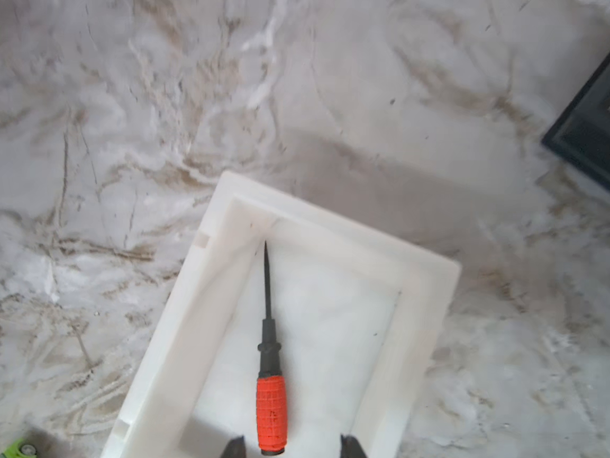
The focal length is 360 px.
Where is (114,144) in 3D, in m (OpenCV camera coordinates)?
(-0.151, -0.062, 0.281)

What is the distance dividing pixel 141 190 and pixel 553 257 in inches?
11.39

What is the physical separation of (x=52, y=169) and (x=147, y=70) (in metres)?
0.106

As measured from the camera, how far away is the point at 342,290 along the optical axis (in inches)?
9.34

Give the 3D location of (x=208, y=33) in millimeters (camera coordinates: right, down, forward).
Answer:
(-78, -146, 295)

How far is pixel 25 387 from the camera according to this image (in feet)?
0.800

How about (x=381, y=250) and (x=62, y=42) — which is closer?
(x=381, y=250)

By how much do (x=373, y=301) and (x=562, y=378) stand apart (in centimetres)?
11.9

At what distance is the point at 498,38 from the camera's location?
27.0 cm

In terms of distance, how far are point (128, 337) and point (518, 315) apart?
0.262 meters

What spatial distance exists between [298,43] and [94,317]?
0.805 ft

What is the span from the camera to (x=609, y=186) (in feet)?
0.771

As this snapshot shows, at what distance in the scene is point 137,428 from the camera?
15.9cm

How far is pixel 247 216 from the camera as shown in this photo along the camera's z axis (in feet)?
0.672

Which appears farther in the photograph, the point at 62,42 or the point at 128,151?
the point at 62,42

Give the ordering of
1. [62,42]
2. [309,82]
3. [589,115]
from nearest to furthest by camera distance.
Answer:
[589,115]
[309,82]
[62,42]

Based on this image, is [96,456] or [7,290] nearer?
[96,456]

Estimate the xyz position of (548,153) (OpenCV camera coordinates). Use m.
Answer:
(0.163, -0.046, 0.247)

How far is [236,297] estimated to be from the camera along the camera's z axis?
23.5cm

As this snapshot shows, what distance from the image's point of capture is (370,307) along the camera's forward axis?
0.233 meters

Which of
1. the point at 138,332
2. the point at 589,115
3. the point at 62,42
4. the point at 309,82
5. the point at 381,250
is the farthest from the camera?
the point at 62,42

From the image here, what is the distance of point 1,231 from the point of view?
0.274 m

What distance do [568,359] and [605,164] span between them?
0.115m
